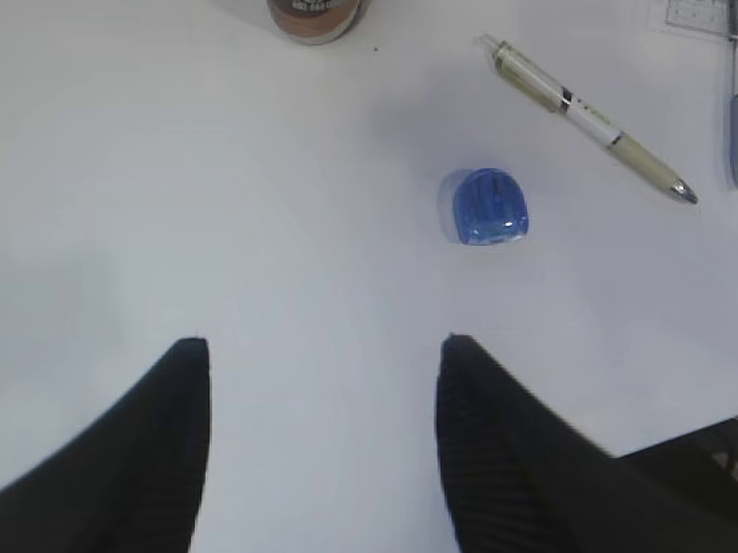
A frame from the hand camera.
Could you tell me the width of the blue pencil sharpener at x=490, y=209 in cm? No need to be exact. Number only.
4

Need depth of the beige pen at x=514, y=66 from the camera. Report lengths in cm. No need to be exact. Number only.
38

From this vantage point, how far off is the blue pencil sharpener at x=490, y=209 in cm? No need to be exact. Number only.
35

